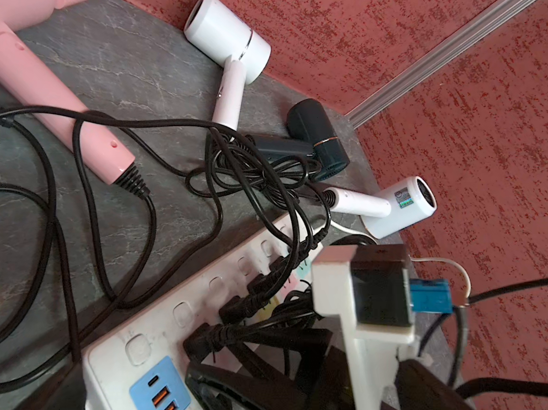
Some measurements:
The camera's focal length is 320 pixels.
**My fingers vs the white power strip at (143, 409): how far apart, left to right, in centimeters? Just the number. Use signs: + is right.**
-5.9

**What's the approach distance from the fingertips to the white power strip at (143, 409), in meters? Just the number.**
0.059

